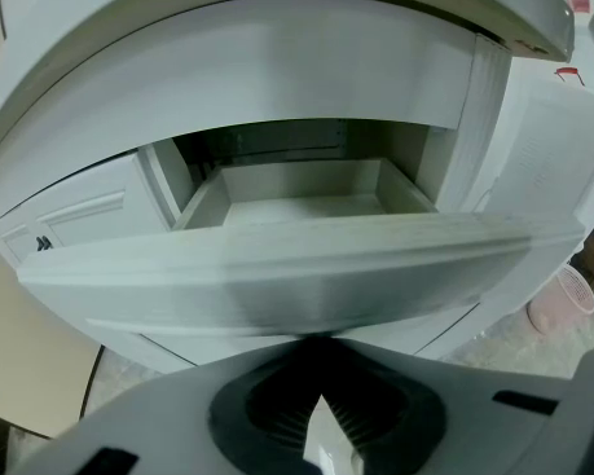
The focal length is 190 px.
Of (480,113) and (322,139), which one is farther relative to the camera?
(322,139)

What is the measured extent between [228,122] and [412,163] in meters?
0.21

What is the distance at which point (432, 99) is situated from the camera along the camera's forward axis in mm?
114

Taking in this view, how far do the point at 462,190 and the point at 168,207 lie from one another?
12.17 inches

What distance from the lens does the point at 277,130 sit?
0.53 metres

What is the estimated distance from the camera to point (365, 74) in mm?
106

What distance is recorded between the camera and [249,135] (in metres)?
0.53

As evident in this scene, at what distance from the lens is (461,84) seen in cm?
10.1

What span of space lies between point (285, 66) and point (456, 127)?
14.9 centimetres

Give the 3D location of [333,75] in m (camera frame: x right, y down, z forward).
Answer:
(0.021, -0.108, 0.108)

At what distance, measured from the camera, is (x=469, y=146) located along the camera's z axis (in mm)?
139

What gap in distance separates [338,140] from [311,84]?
493 mm

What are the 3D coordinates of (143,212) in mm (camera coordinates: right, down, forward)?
(-154, -25, 172)

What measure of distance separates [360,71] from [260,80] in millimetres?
66

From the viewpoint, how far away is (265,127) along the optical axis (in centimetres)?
52.8

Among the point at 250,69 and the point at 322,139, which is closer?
the point at 250,69

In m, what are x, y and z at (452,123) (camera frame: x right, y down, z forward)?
(0.131, -0.102, 0.126)

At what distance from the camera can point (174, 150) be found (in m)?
0.17

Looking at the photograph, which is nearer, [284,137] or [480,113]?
[480,113]

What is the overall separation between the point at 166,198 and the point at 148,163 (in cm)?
3.7

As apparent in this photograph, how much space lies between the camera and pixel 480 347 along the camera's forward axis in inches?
19.67
